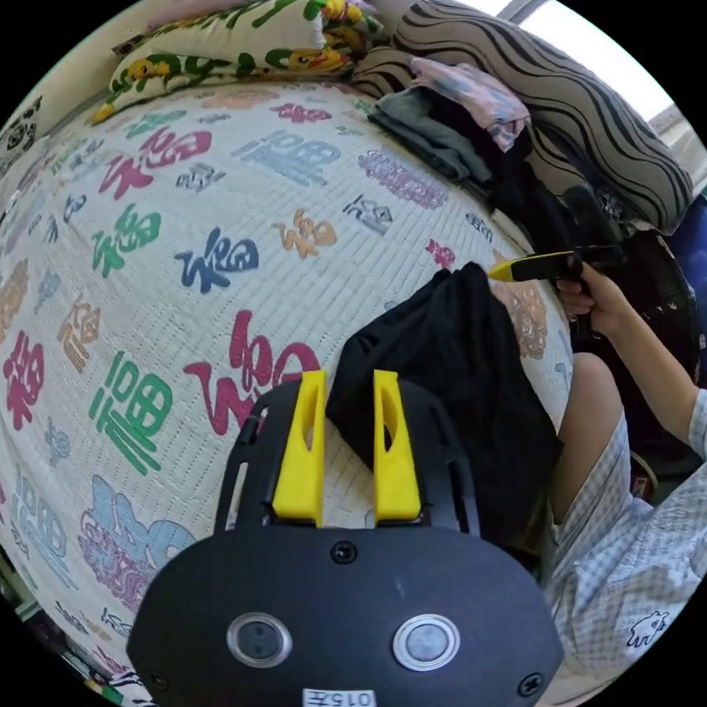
Operator: What's the z-distance of pixel <221, 454> from the camera?
Robot: 17 cm
Operator: How far back from the lens is pixel <272, 571>?
Robot: 4 cm
Operator: Is pixel <444, 504> farther from the camera than pixel <182, 205>? (Y/N)
Robot: N
Operator: Is pixel <468, 205> nearer to the camera than pixel <395, 489>, or the other way round?
Robot: pixel <395, 489>
Operator: How far is pixel <444, 504> located from pixel <353, 298>?
Robot: 21 cm
